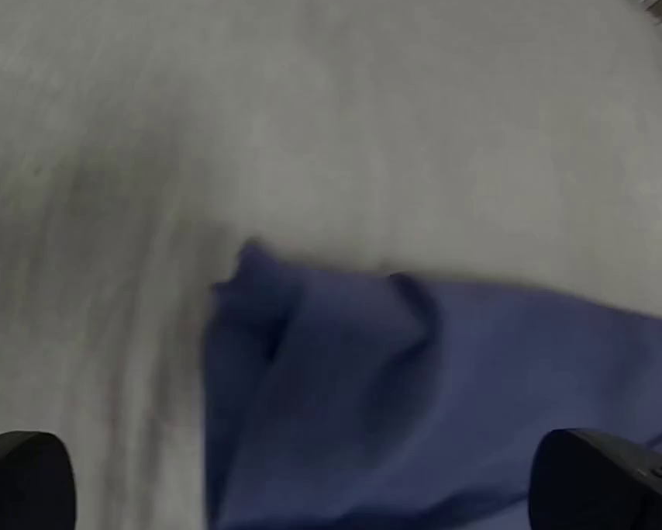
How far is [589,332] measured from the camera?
0.24 metres

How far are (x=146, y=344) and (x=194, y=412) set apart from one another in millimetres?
25

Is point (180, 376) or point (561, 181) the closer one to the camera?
point (180, 376)

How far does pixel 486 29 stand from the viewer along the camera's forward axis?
287 millimetres

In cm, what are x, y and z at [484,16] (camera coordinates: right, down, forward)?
(12.3, -19.0, 29.3)

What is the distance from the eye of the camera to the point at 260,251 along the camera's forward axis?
5.83 inches

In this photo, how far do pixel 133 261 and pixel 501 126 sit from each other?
226mm

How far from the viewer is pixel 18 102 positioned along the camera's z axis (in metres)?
0.12

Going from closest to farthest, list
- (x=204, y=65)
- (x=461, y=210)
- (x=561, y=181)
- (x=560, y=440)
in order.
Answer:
(x=560, y=440) < (x=204, y=65) < (x=461, y=210) < (x=561, y=181)

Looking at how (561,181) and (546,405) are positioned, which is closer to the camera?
(546,405)

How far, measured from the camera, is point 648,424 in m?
0.25

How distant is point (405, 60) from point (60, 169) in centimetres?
18.4

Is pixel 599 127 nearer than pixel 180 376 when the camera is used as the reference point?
No

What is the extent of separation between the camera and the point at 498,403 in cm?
18.5

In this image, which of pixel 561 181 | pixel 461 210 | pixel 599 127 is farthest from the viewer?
pixel 599 127

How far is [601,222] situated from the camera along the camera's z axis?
0.966 ft

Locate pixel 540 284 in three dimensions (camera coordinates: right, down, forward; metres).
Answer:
(0.117, 0.013, 0.230)

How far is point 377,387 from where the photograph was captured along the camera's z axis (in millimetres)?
155

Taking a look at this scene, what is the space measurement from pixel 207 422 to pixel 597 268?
0.882ft

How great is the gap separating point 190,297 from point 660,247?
433mm

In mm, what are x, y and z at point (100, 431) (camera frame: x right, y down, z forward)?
(-65, 49, 110)

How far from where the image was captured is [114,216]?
12.8cm

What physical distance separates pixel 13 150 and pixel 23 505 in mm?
108
